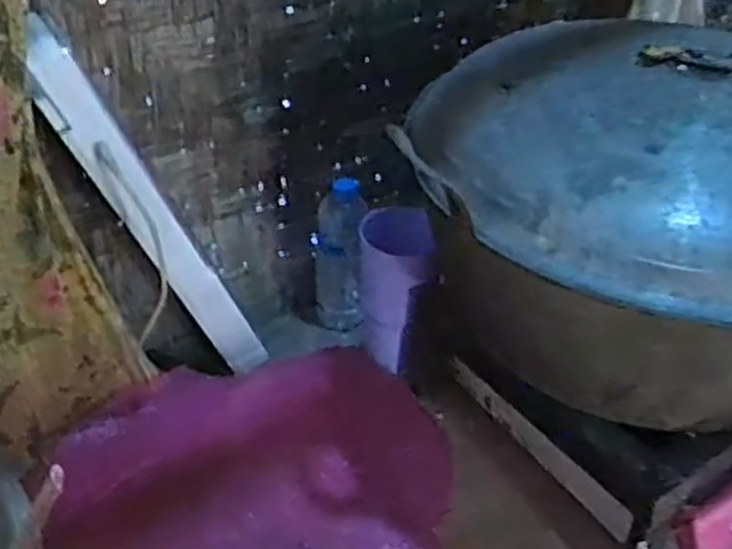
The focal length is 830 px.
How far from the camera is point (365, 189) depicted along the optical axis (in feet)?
3.655

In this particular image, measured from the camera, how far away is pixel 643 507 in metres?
0.684

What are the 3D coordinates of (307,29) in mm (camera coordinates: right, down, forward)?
(-67, -279, 929)

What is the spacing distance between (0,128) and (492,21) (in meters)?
0.663

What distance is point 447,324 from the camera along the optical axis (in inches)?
35.19

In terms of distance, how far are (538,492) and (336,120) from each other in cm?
51.0

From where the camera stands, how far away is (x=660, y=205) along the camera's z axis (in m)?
0.560

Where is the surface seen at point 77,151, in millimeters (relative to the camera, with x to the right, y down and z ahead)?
(-256, -110, 738)

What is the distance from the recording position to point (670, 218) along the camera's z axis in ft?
1.818

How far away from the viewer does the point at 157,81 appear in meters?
0.856

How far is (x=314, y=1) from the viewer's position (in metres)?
0.915

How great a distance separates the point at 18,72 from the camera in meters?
0.658

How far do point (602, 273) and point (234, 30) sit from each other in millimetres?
502

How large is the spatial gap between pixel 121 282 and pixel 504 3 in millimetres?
608

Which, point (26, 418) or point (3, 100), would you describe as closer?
point (3, 100)

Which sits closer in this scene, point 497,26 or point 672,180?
point 672,180

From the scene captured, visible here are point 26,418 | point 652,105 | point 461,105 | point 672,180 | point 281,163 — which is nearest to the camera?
point 672,180

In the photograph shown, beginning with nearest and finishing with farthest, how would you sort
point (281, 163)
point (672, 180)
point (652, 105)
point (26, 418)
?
point (672, 180) → point (652, 105) → point (26, 418) → point (281, 163)

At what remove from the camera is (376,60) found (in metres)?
1.025

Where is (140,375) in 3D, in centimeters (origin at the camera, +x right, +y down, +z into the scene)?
(-24.5, 10.9, 91.4)

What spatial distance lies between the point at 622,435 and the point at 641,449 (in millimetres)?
19

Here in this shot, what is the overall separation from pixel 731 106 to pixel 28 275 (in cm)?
61.4

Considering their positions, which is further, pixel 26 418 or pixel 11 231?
pixel 26 418
